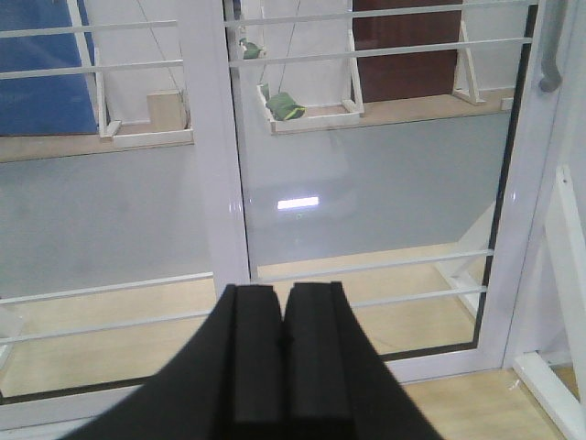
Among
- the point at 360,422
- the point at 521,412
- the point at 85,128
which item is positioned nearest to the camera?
the point at 360,422

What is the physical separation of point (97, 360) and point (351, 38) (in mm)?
935

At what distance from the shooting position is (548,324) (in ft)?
3.919

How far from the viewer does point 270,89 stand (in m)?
0.831

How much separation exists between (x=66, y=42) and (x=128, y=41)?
0.344 feet

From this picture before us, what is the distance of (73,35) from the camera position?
2.556 feet

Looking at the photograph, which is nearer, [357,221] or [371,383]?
[371,383]

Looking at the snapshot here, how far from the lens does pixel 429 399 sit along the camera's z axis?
1151 mm

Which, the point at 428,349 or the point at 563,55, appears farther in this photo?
the point at 428,349

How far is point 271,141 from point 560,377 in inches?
38.78

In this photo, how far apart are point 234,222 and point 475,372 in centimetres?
79.3

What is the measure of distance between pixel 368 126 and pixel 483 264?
470 mm

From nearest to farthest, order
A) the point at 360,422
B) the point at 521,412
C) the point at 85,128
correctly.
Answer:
1. the point at 360,422
2. the point at 85,128
3. the point at 521,412

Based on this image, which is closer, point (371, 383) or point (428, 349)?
point (371, 383)

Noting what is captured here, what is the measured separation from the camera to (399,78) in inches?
33.96

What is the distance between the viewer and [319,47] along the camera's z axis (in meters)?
0.817

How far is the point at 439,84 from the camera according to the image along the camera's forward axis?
34.66 inches

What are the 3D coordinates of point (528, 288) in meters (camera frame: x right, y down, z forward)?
(0.601, 0.215, 1.122)

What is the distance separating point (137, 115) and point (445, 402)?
3.242 feet

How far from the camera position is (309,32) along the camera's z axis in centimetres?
80.3

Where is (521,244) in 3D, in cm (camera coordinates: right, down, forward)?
(55.0, 10.0, 105.7)

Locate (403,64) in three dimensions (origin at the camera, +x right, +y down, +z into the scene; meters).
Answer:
(0.224, -0.254, 0.852)

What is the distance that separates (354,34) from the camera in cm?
81.4
